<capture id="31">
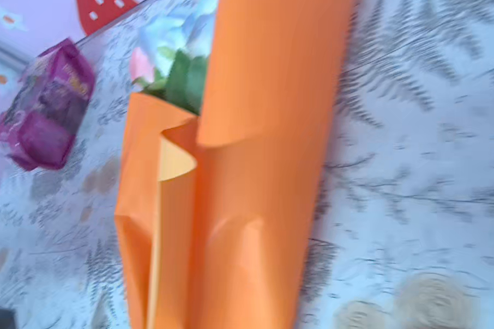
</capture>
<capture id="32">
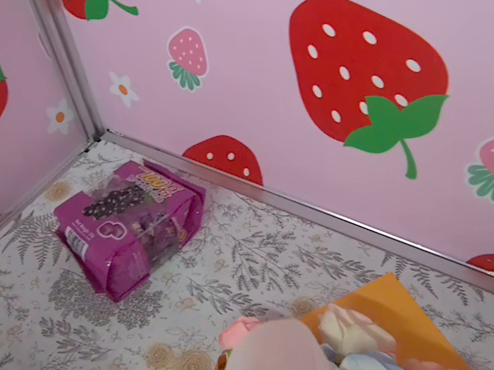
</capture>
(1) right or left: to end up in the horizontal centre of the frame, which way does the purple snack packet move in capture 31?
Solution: right
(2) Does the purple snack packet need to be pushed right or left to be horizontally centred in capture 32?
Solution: right
